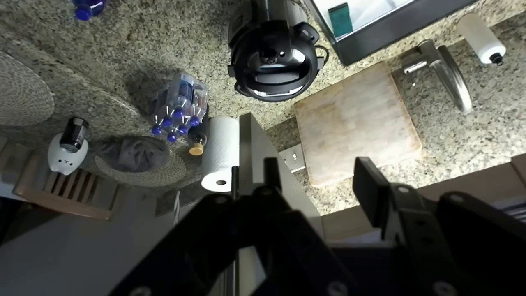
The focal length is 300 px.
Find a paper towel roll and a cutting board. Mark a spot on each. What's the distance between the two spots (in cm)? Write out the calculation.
Paper towel roll: pixel (222, 148), depth ≈ 116.0 cm
Cutting board: pixel (355, 123), depth ≈ 106.0 cm
Gap across the image ≈ 49.0 cm
Depth gap = 116.0 − 106.0 = 10.0 cm
Total distance = √(gap across the image² + depth gap²) = √(49.0² + 10.0²) = 50.0 cm
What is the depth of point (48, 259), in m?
2.075
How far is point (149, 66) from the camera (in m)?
1.039
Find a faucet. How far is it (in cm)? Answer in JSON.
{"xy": [435, 58], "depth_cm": 90.9}
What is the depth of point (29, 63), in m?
0.834
